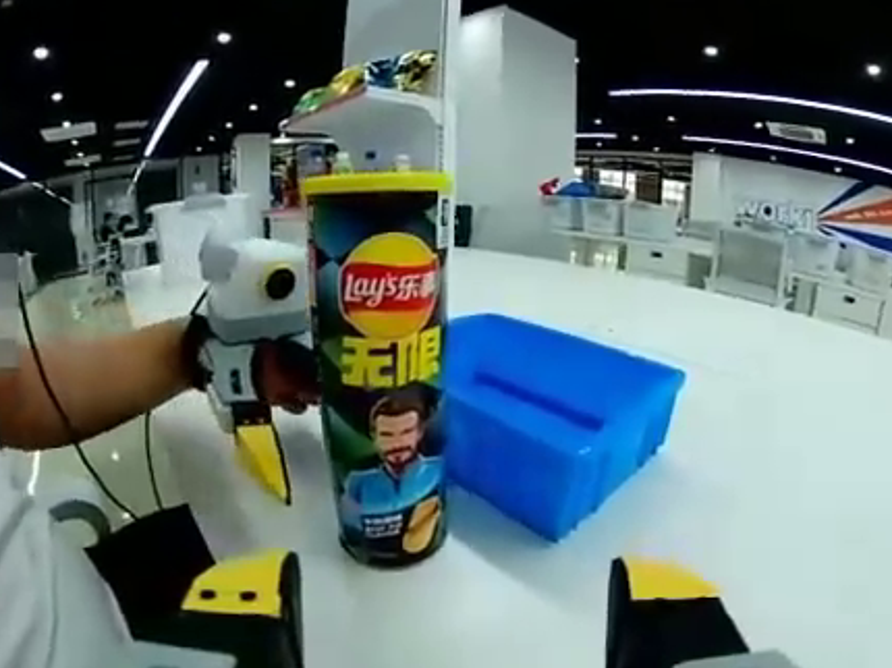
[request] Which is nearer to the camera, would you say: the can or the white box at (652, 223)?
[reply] the can
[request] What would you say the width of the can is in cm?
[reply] 5.5 centimeters
